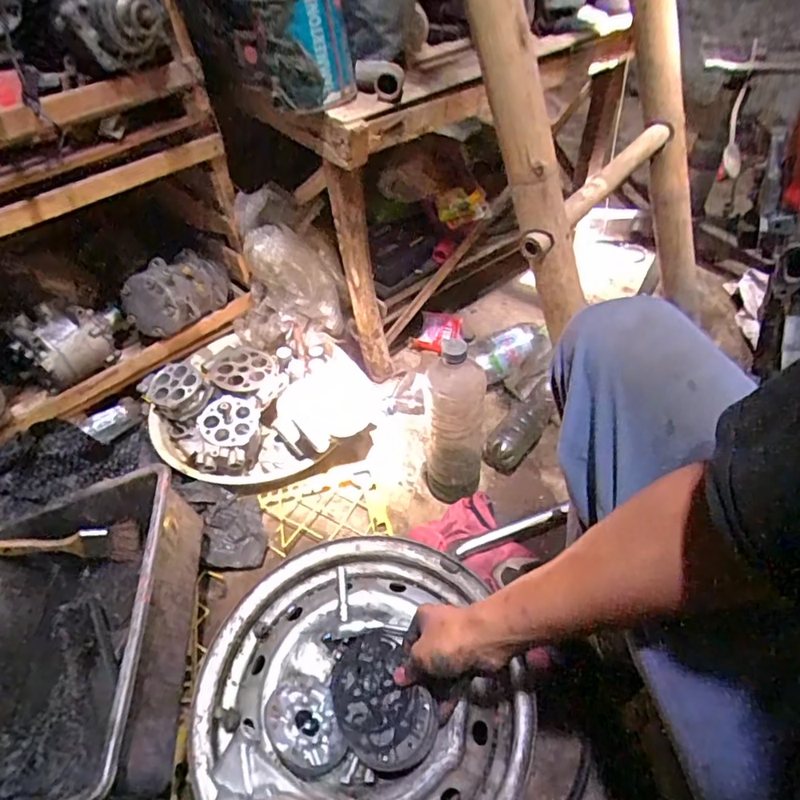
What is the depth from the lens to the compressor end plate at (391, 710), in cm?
55.9
